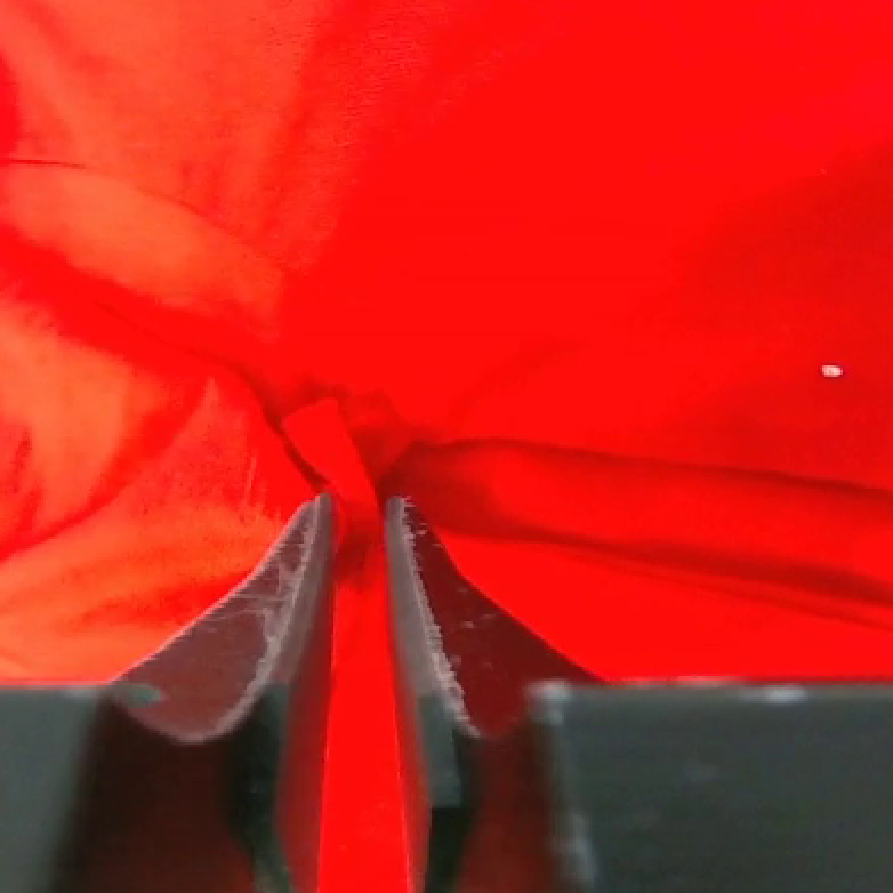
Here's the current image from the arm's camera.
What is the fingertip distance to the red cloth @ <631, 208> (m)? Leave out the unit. 0.070
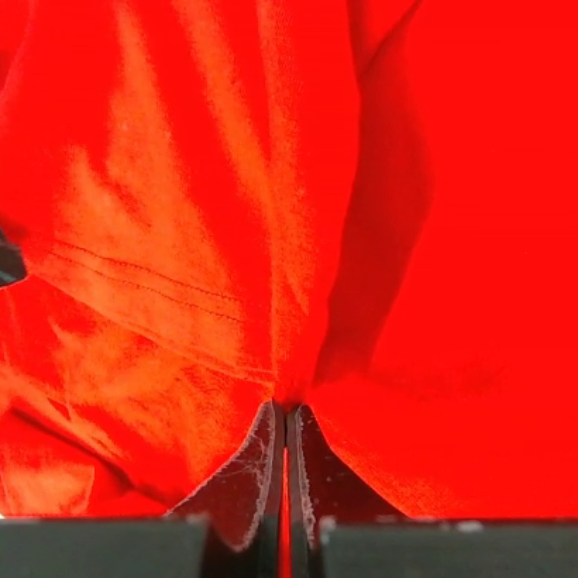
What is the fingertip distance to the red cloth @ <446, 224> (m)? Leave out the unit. 0.064
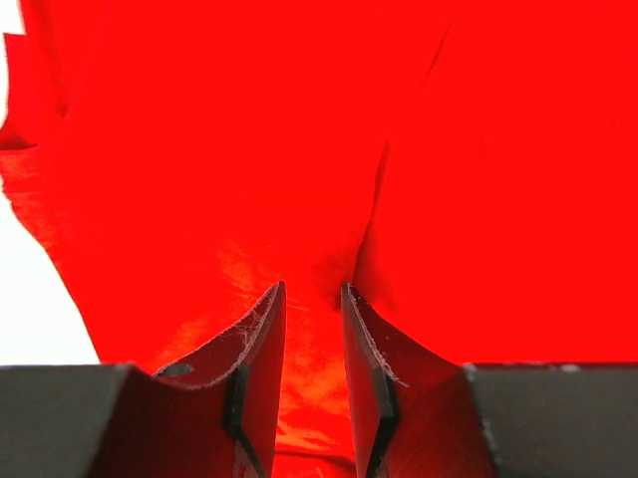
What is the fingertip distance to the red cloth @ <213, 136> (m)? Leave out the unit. 0.073
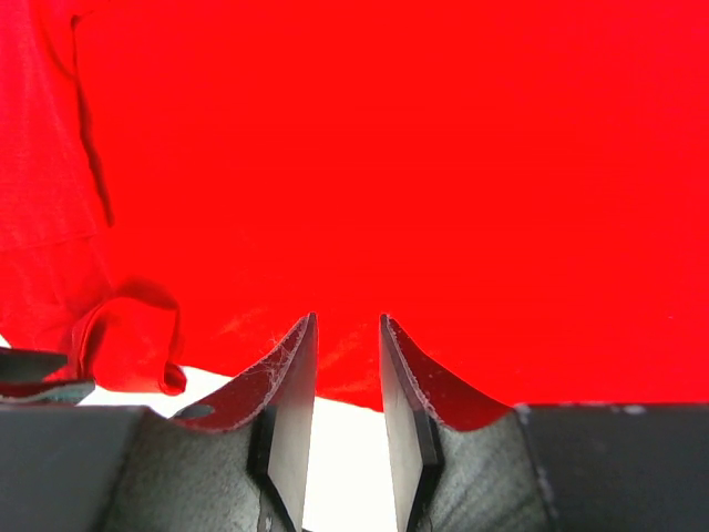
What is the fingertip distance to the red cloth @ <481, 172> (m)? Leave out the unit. 0.105
